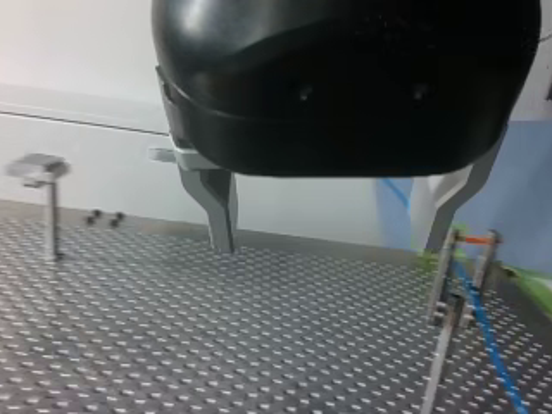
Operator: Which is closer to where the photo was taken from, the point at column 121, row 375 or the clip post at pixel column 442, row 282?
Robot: the clip post at pixel column 442, row 282
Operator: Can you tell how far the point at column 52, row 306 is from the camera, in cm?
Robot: 48.0 cm
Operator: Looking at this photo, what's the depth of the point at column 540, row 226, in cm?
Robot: 94.0 cm
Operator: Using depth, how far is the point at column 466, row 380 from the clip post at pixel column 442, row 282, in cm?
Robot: 18.6 cm
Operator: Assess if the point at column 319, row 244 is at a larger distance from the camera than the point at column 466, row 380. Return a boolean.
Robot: true
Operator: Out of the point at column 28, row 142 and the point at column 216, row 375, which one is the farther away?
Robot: the point at column 28, row 142
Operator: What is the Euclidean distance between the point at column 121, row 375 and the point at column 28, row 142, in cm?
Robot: 90.8 cm
